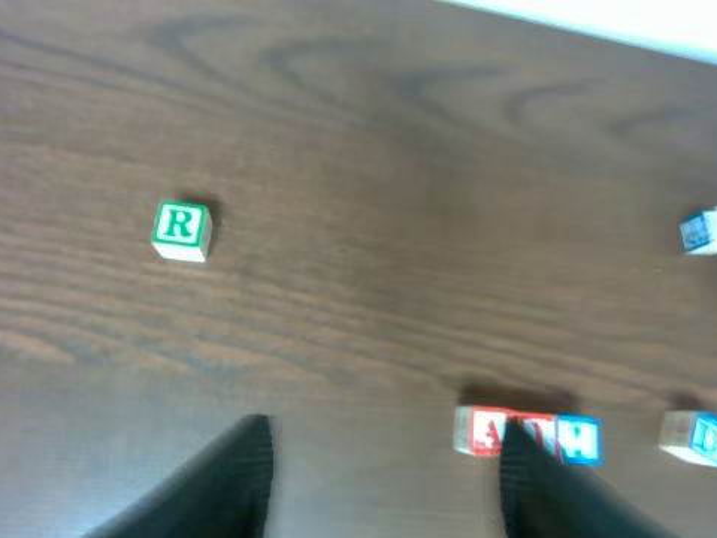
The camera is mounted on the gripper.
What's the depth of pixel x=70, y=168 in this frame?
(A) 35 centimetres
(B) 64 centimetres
(A) 35 centimetres
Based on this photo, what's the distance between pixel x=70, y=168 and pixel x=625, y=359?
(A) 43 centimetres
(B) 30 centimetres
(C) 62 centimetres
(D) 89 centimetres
(A) 43 centimetres
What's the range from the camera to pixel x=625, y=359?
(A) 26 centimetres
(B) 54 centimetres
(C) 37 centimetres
(C) 37 centimetres
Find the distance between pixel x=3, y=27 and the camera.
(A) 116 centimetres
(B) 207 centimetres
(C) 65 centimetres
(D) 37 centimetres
(D) 37 centimetres
